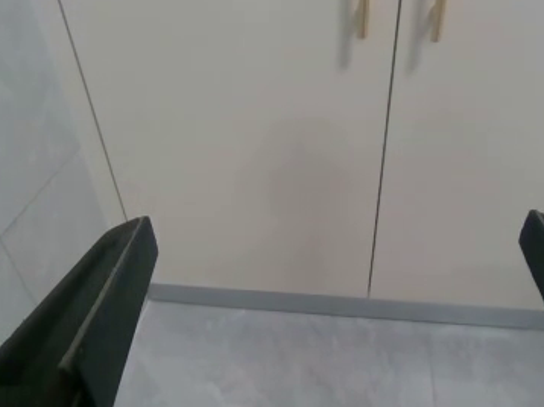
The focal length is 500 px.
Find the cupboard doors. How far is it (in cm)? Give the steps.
Position in the image: (274, 111)
Edge pixels: (105, 135), (383, 135)
Size in pixels = 383 - 105 = 278 px
Actual size: about 40.1 cm
Distance = focal length * actual size / size in pixels = 500 * 40.1 / 278 = 72.1 cm
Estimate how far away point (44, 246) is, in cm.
65.7
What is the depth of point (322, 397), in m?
0.895
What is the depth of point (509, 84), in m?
0.623
